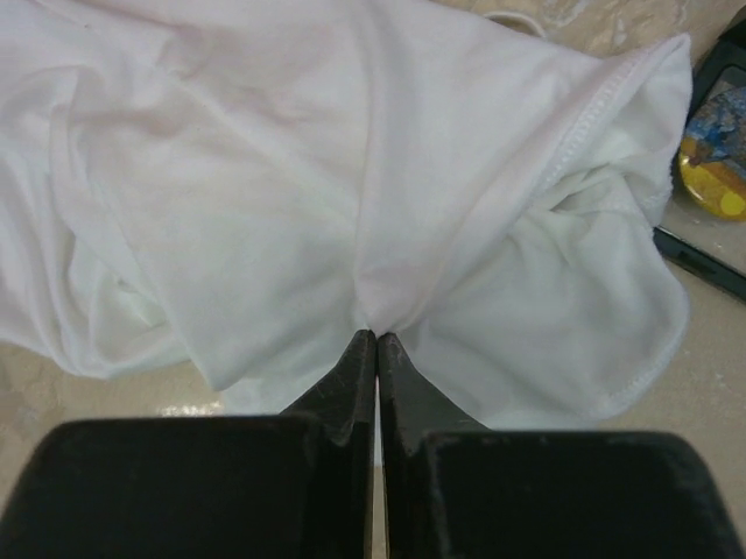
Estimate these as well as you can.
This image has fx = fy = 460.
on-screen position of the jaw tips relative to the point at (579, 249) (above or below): Below.
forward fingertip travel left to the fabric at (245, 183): 41 mm.
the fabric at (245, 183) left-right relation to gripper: Left.
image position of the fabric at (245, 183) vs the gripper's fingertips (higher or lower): Higher.
